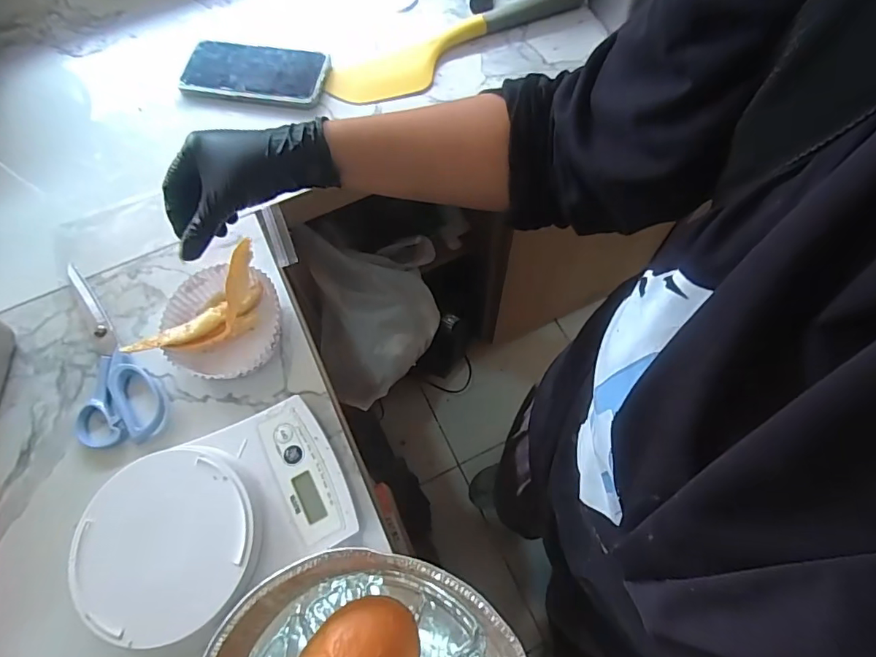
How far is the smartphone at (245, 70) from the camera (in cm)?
56.9
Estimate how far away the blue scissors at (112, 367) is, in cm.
44.4
